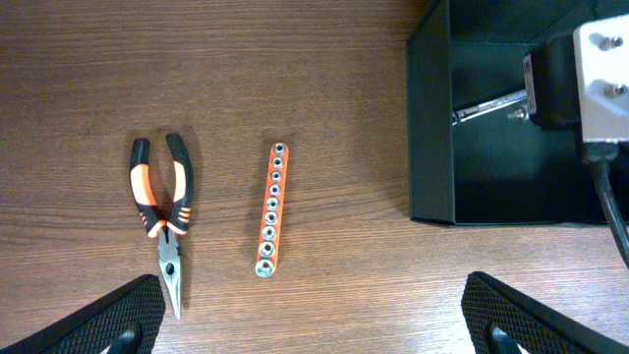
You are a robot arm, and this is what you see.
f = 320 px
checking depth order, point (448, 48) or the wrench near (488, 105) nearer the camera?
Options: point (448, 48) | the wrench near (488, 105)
point (448, 48)
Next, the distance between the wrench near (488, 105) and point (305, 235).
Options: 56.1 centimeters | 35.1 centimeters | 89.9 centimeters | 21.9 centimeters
21.9 centimeters
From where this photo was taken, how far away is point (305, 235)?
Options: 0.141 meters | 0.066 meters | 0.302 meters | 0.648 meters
0.302 meters
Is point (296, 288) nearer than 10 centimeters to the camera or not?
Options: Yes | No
No
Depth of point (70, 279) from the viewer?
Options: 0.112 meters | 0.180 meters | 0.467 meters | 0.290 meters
0.290 meters
